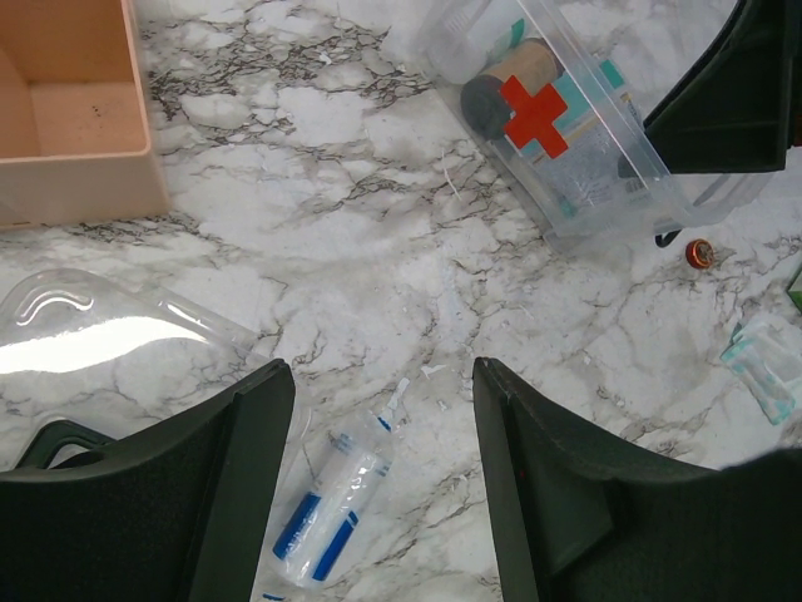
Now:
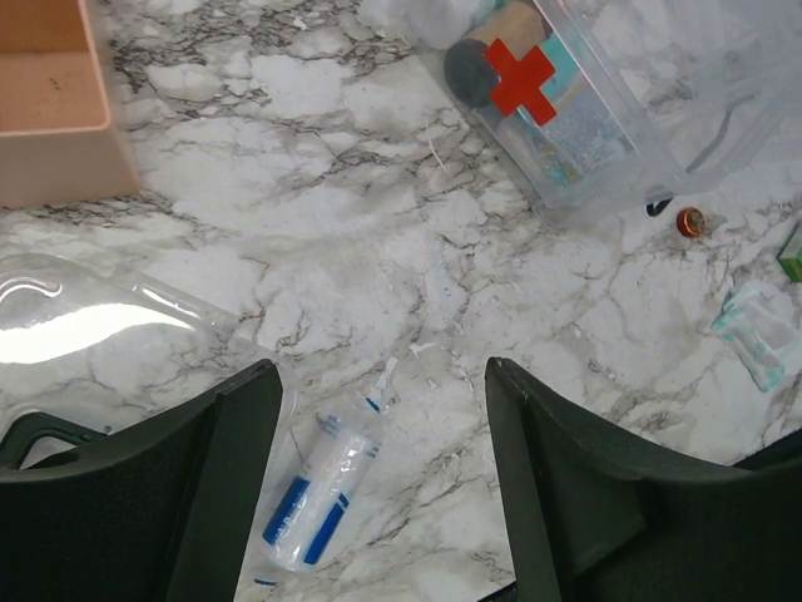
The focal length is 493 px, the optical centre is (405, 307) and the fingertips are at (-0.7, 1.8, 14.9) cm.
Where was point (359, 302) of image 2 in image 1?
[373, 324]
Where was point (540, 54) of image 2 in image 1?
[553, 91]
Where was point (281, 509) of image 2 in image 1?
[292, 525]
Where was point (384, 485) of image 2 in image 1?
[393, 505]
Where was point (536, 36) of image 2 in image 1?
[549, 74]
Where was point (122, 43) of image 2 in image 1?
[159, 74]
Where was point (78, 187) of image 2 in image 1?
[113, 207]
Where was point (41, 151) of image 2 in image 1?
[85, 173]
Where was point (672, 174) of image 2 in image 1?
[679, 207]
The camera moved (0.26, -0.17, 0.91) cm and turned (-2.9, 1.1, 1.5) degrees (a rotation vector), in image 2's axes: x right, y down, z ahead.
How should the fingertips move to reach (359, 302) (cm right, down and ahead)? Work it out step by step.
Same point in image 1: (373, 324)
Lens distortion: small
Without the rotation = (373, 324) rotated by (2.9, -1.1, -1.5) degrees = (364, 300)
Disparity in x = 364 - 359 = 5 px, too small to triangulate
Estimated depth ≈ 31.3 cm
Right of the camera = (x - centre x) × depth / focal length = (359 - 405) × 31.3 / 493 = -2.9 cm
Down from the camera = (y - centre y) × depth / focal length = (302 - 307) × 31.3 / 493 = -0.3 cm
Offset = (right, down, depth) - fingertips = (-2.9, -0.3, 31.3) - (-0.7, 1.8, 14.9) = (-2.2, -2.1, 16.4) cm
Between the fingers? no
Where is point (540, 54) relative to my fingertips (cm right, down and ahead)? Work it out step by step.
Same point in image 1: (553, 91)
Lens distortion: small
Without the rotation = (553, 91) rotated by (2.9, -1.1, -1.5) degrees = (540, 58)
Disparity in y = 58 - 54 = 4 px, too small to triangulate
Estimated depth ≈ 26.8 cm
Right of the camera ≈ 7.4 cm
Down from the camera ≈ -13.9 cm
Offset = (right, down, depth) - fingertips = (7.4, -13.9, 26.8) - (-0.7, 1.8, 14.9) = (8.1, -15.7, 11.9) cm
Between the fingers? no
